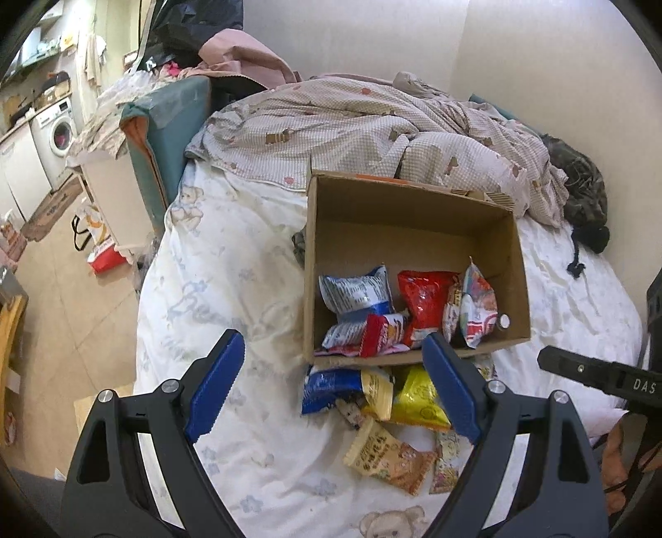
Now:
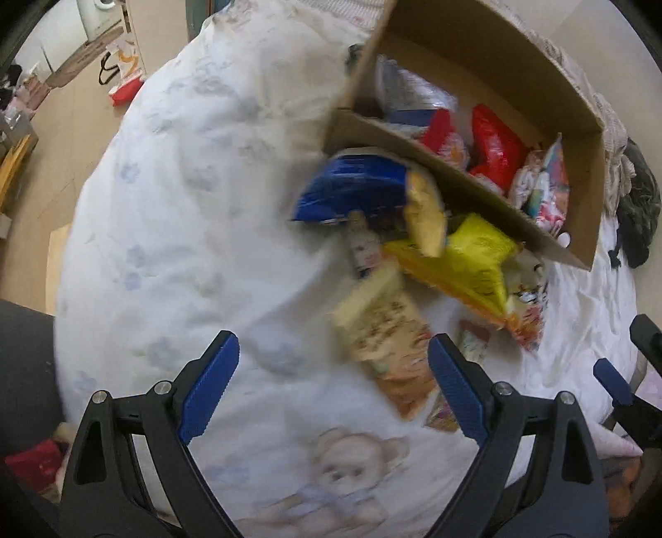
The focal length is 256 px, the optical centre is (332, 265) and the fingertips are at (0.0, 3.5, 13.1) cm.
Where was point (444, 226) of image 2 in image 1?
[392, 393]
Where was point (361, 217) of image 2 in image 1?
[342, 401]
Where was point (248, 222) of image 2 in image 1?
[274, 419]
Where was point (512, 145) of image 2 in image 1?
[436, 285]
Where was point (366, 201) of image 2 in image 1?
[342, 394]
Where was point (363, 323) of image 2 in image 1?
[364, 455]
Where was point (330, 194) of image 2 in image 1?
[318, 396]
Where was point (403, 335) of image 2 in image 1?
[391, 453]
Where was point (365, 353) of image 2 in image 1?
[370, 471]
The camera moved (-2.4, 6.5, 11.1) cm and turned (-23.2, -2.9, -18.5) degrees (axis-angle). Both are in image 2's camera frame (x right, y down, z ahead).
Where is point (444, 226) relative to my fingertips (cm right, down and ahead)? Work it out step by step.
Match in image 1: (392, 393)
Lens distortion: too large to triangulate
Estimated depth ≈ 13.7 cm
Right of the camera ≈ 6.5 cm
Down from the camera ≈ -2.3 cm
Offset = (right, down, depth) - fingertips = (6.5, -2.3, 13.7) - (0.0, 3.5, 13.1) = (6.5, -5.8, 0.6) cm
Between the fingers? no
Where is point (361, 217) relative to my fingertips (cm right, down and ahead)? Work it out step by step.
Match in image 1: (342, 401)
Lens distortion: too large to triangulate
Estimated depth ≈ 16.1 cm
Right of the camera = (x - centre x) * depth / focal length = (361 - 332) * 16.1 / 256 = 1.8 cm
Down from the camera = (y - centre y) * depth / focal length = (217 - 265) * 16.1 / 256 = -3.0 cm
Offset = (right, down, depth) - fingertips = (1.8, -3.0, 16.1) - (0.0, 3.5, 13.1) = (1.8, -6.5, 3.0) cm
Between the fingers? no
